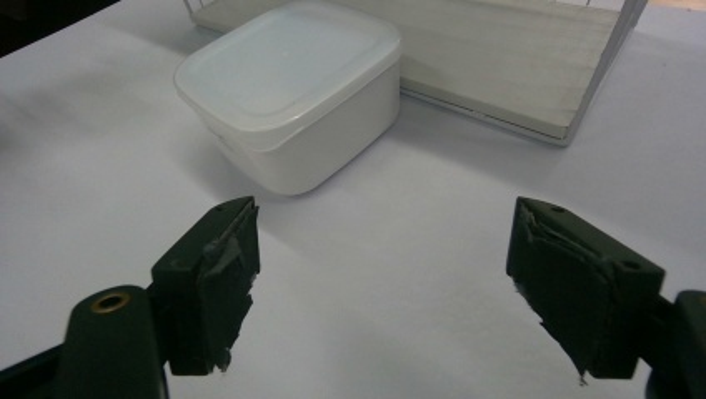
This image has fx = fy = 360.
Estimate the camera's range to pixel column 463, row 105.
Roughly 25.4 cm.
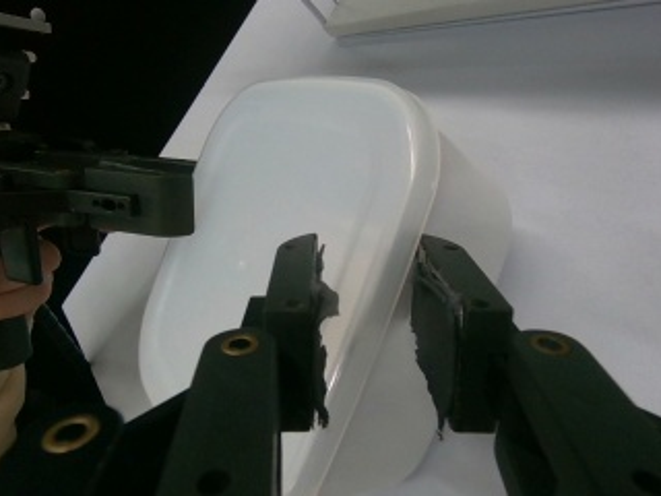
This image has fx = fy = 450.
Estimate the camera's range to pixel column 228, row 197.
Roughly 17.6 cm.
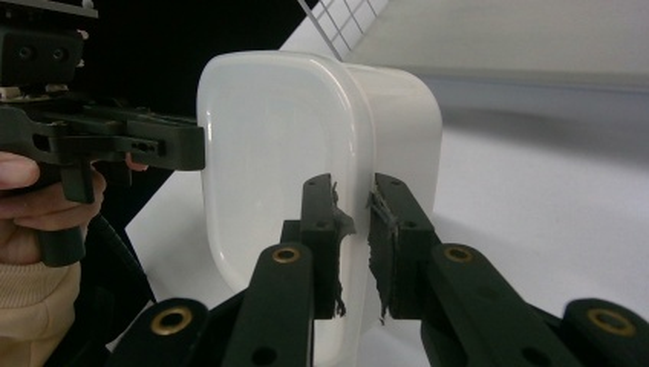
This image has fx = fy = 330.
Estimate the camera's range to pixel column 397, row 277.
Roughly 7.5 cm.
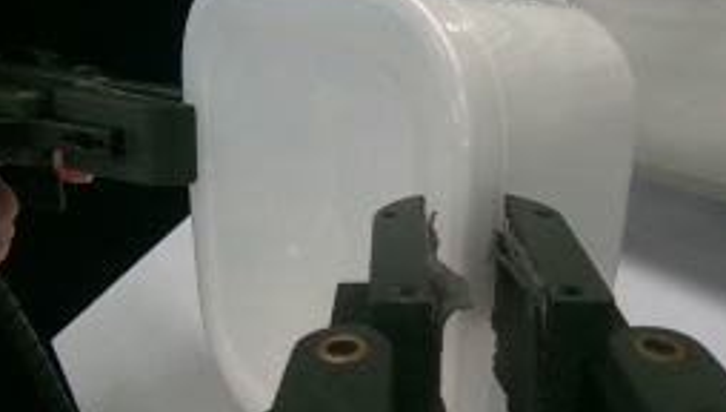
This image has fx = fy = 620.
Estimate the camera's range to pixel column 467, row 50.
Roughly 10.0 cm.
